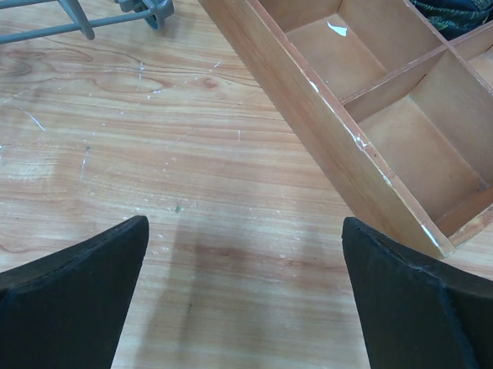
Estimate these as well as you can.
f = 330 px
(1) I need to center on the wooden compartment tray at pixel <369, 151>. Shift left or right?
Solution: Looks like right.
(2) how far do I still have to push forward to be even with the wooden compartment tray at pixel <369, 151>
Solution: 1.2 in or so.
